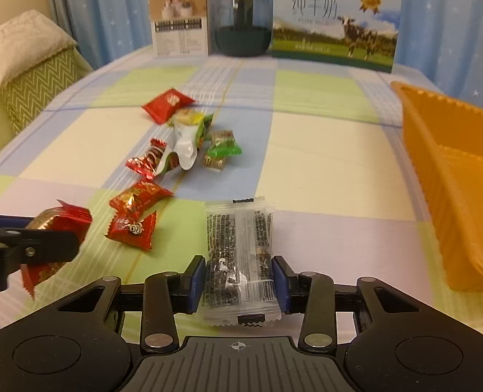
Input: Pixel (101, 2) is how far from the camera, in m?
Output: 0.897 m
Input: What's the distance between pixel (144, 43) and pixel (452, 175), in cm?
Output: 121.0 cm
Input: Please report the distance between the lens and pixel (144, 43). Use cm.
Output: 99.8 cm
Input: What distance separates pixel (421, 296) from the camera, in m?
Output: 0.153 m
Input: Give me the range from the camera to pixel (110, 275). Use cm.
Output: 17.3 cm
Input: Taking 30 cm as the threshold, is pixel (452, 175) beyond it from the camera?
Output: no
